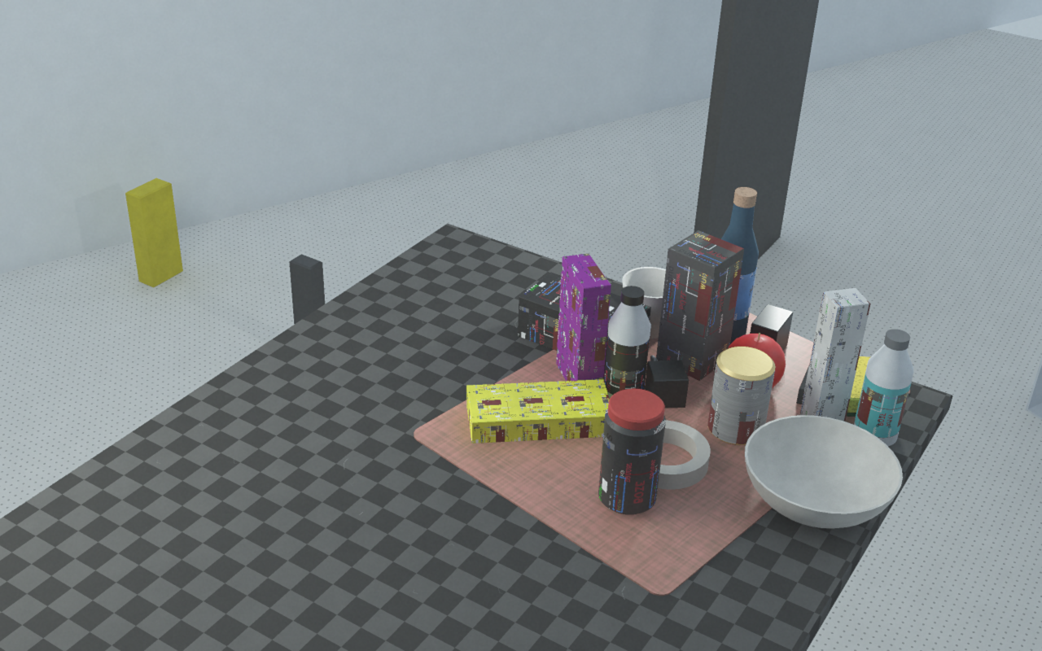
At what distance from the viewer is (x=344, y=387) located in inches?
66.81

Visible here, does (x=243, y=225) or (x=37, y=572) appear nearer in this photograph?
(x=37, y=572)

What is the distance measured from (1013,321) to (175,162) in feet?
8.14

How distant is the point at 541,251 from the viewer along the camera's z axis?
3.78m

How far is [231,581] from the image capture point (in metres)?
1.38

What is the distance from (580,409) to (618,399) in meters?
0.17

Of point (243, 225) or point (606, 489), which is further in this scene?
point (243, 225)

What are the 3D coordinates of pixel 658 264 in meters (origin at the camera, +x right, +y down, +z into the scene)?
(0.415, -0.185, 3.740)

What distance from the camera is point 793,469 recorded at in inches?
61.59

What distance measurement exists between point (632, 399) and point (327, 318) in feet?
1.91

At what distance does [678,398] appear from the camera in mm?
1669

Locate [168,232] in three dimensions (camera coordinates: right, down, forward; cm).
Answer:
(-99.3, -26.3, 350.7)

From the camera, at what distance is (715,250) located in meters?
1.67

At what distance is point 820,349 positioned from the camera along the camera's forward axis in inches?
62.61

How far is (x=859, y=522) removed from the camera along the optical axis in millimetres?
1441

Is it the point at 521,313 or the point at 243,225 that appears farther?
the point at 243,225

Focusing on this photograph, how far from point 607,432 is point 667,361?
0.27m
